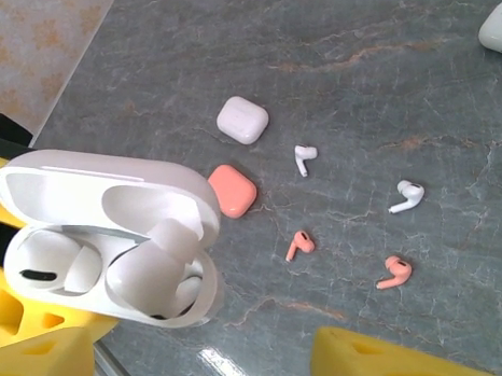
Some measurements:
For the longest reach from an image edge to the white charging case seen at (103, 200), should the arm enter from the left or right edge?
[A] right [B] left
A
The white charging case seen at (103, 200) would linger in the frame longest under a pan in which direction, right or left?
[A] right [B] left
B
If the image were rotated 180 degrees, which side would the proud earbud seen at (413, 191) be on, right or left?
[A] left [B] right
A
